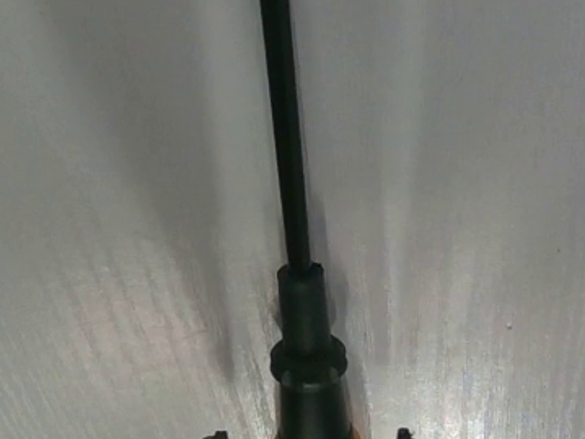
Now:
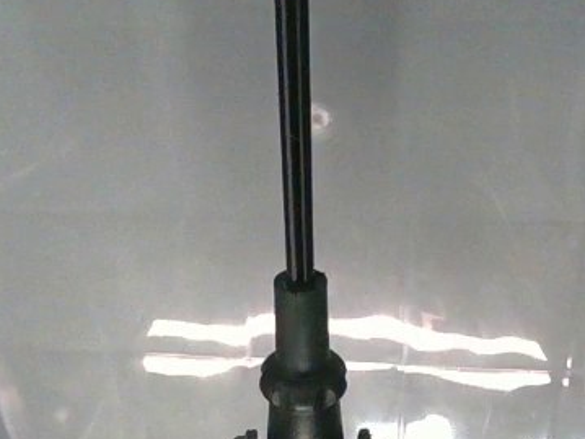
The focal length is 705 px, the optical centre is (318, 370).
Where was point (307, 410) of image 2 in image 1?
moved
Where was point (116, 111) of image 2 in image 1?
out of view
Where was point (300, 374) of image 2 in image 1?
moved
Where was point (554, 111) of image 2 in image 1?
out of view
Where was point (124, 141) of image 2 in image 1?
out of view
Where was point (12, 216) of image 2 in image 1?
out of view
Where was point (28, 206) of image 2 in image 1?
out of view
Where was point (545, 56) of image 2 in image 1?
out of view
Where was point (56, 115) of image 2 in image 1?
out of view
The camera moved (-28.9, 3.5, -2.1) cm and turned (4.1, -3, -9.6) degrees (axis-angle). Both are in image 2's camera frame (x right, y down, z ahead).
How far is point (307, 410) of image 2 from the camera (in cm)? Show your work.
In image 1: it moved, so can't triangulate
Estimated depth ≈ 12.1 cm
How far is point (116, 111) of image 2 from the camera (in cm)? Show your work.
In image 1: out of view, so can't triangulate
Estimated depth ≈ 19.1 cm
